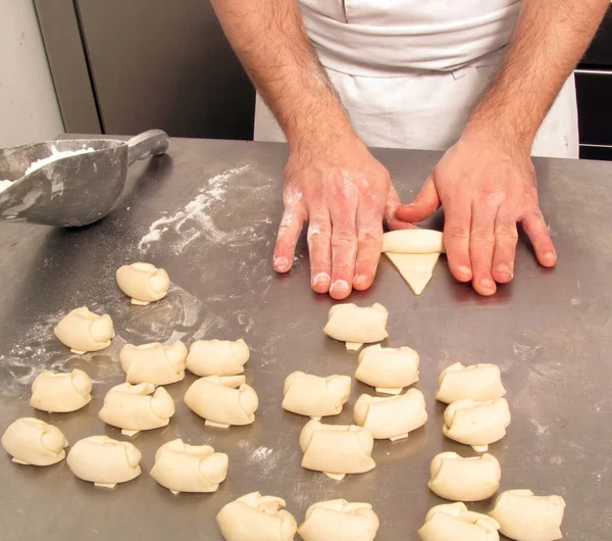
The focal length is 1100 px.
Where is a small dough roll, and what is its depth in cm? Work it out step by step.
Location: (189, 468)
Opposite edges: (155, 463), (226, 471)
Apparent span = √((226 - 155)² + (471 - 463)²) = 71 px
Real span ≈ 5.1 cm
Distance = focal length · real span / apparent span = 1100 · 5.1 / 71 = 79.0 cm
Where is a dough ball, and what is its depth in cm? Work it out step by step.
Location: (143, 283)
Opposite edges: (116, 276), (168, 288)
Apparent span = √((168 - 116)² + (288 - 276)²) = 53 px
Real span ≈ 4.6 cm
Distance = focal length · real span / apparent span = 1100 · 4.6 / 53 = 95.5 cm
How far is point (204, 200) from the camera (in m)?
1.073
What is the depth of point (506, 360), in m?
0.877
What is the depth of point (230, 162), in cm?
113.3
